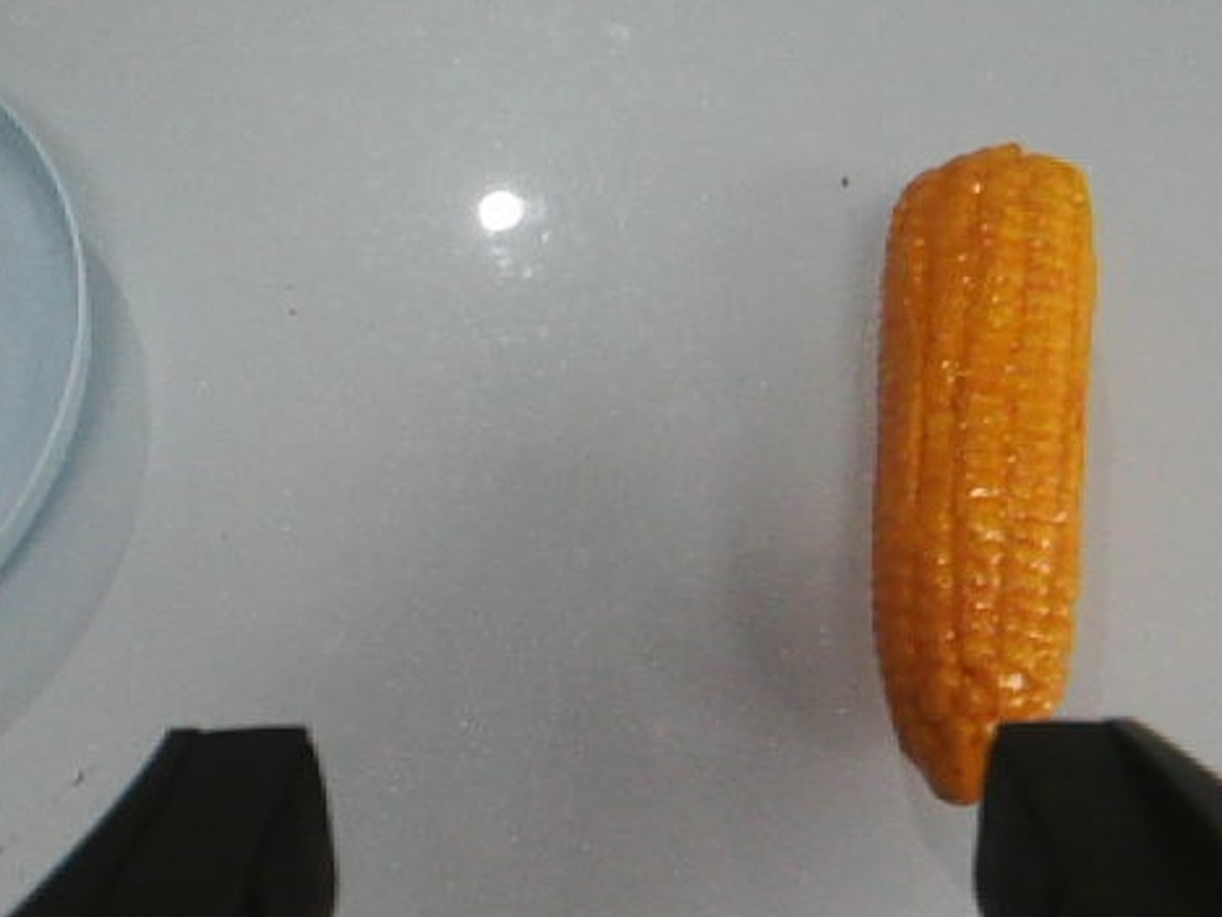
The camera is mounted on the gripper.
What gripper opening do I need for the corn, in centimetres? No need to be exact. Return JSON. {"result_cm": 4}
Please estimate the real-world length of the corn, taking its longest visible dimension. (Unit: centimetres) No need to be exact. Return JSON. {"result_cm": 13}
